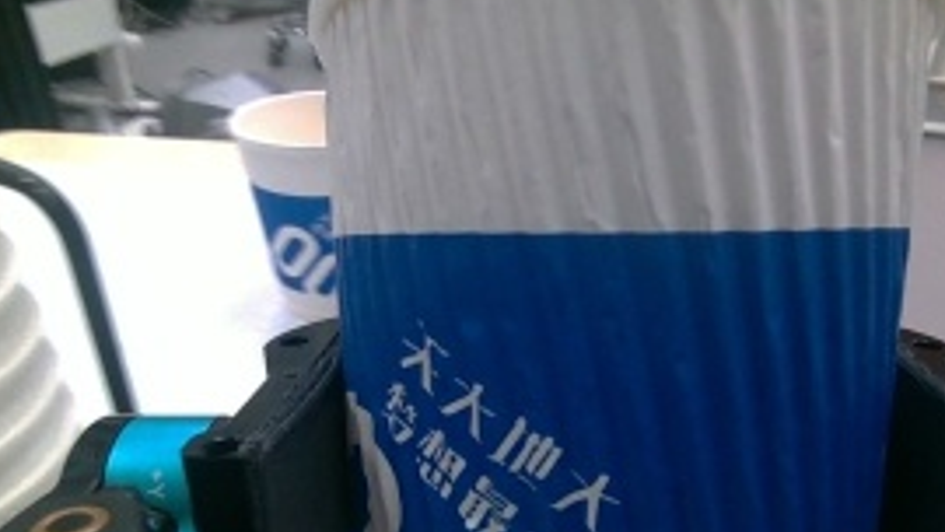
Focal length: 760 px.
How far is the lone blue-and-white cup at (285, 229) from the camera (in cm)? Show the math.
Physical size ~ 10.1 cm
Opposite edges: (275, 97), (292, 313)
Size in pixels = sqrt((292 - 275)**2 + (313 - 97)**2) = 217 px
Depth = focal length * physical size / size in pixels = 760 * 10.1 / 217 = 35.4 cm
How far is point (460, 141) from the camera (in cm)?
6.6
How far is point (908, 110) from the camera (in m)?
0.071
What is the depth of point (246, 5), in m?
3.696
